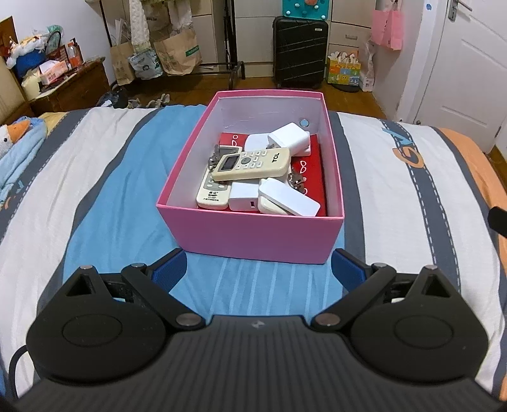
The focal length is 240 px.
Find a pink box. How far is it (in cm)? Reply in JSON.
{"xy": [293, 239], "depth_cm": 25.2}
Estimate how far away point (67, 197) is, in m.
0.389
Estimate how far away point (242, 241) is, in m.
0.270
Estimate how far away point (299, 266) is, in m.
0.296
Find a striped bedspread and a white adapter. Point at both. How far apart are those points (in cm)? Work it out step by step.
Striped bedspread: at (421, 189), depth ≈ 37.2 cm
White adapter: at (291, 136), depth ≈ 37.8 cm
Offset in the image plane ≈ 27.1 cm
Depth offset = 37.8 − 37.2 = 0.6 cm
Total distance = √(offset in the image plane² + depth offset²) = √(27.1² + 0.6²) = 27.1 cm
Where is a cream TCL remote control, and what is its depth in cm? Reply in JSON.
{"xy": [268, 162], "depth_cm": 33.6}
